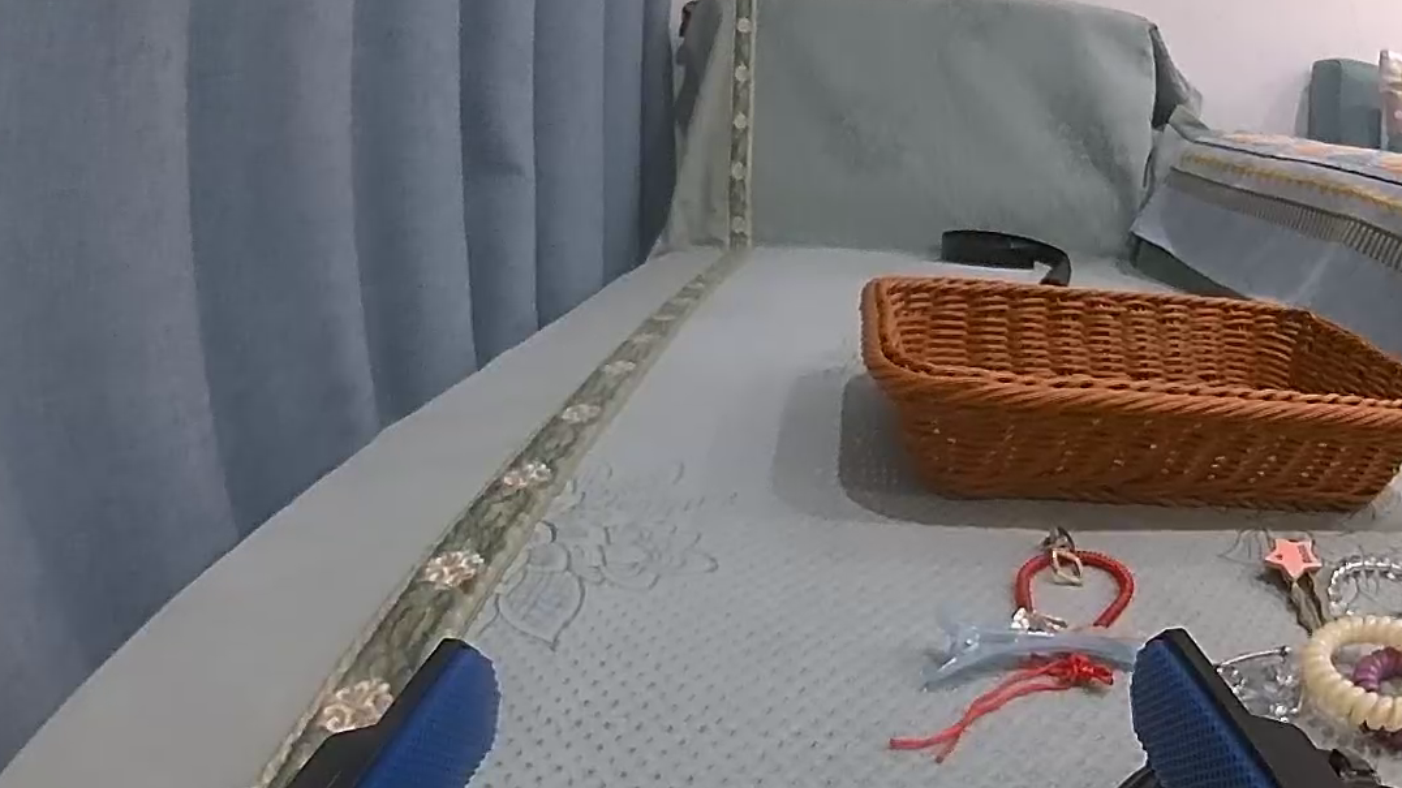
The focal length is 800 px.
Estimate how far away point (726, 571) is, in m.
0.288
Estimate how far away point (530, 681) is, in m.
0.226
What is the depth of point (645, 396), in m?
0.473
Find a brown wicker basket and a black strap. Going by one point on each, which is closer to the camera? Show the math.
Brown wicker basket: pixel (1015, 387), depth: about 29.1 cm
Black strap: pixel (958, 245), depth: about 112.4 cm
Comparison: 29.1 < 112.4
Answer: brown wicker basket
